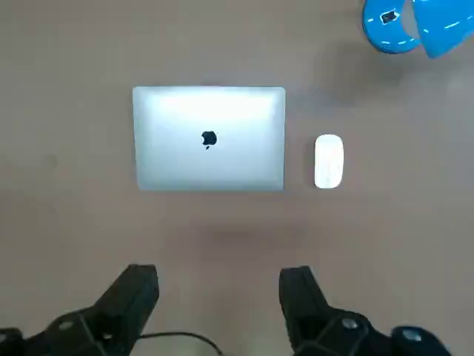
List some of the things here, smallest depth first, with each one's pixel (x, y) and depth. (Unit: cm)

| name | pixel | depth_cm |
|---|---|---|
| blue plastic object | [443, 25] | 30.1 |
| silver laptop | [187, 138] | 58.0 |
| white computer mouse | [329, 148] | 58.6 |

